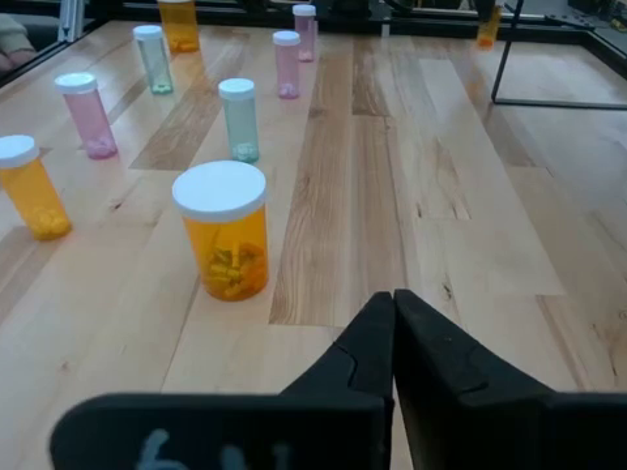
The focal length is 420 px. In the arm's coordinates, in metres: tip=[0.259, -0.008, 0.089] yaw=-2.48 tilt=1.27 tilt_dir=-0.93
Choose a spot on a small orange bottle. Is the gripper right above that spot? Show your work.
Small orange bottle: at (221, 188)
Spot straight below the gripper: below the image
Error right in the image ≈ -0.073 m
Error up in the image ≈ 0.103 m
Image right, in the arm's axes = (cos(yaw), sin(yaw)) = (cos(-2.48), sin(-2.48)) = (-0.789, -0.614)
Image up, in the arm's axes = (-sin(yaw), cos(yaw)) = (0.614, -0.789)
Move = error right × image right + error up × image up = -0.073 × (-0.789, -0.614) + 0.103 × (0.614, -0.789) = (0.121, -0.036) m
New position = tip + move = (0.259, -0.008) + (0.121, -0.036) = (0.380, -0.044) m
Distance to move = √(0.121² + (-0.036)²) = 0.126 m
Lined up (within 0.02 m)? 0.126 ≥ 0.02, so no
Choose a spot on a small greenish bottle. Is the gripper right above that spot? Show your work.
Small greenish bottle: at (148, 34)
Spot straight below the gripper: below the image
Error right in the image ≈ -0.206 m
Error up in the image ≈ 0.361 m
Image right, in the arm's axes = (cos(yaw), sin(yaw)) = (cos(-2.48), sin(-2.48)) = (-0.789, -0.614)
Image up, in the arm's axes = (-sin(yaw), cos(yaw)) = (0.614, -0.789)
Move = error right × image right + error up × image up = -0.206 × (-0.789, -0.614) + 0.361 × (0.614, -0.789) = (0.384, -0.158) m
New position = tip + move = (0.259, -0.008) + (0.384, -0.158) = (0.643, -0.166) m
Distance to move = √(0.384² + (-0.158)²) = 0.415 m
Lined up (within 0.02 m)? 0.415 ≥ 0.02, so no
